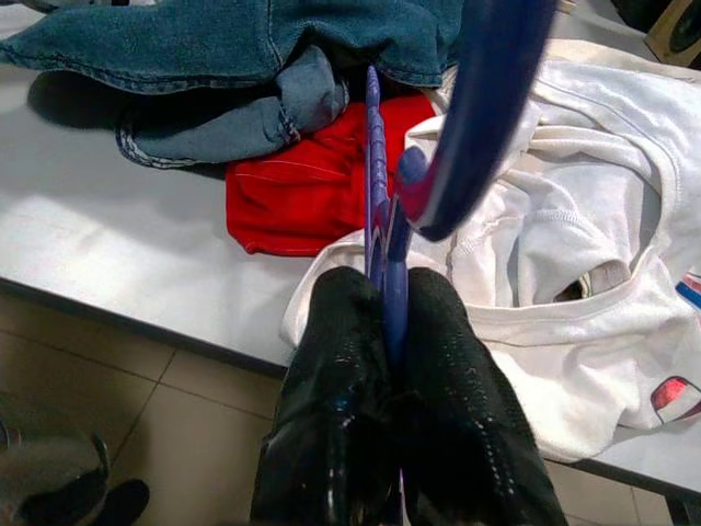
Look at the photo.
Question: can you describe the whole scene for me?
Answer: a white table has blue denim, a red piece of fabric and a crumpled white garment spread across it. black gripper fingers reach in from the bottom, pinching a blue-purple plastic hanger. tiled floor shows below the table edge, with what looks like someone's dark shoe in the lower left corner.

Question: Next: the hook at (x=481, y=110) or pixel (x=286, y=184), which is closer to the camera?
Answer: the hook at (x=481, y=110)

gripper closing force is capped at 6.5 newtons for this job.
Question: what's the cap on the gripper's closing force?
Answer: 6.5 newtons

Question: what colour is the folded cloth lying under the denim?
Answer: bright red

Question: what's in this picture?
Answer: a gripper with black fingertips is holding a blue-purple plastic hanger above some clothes on a white table.

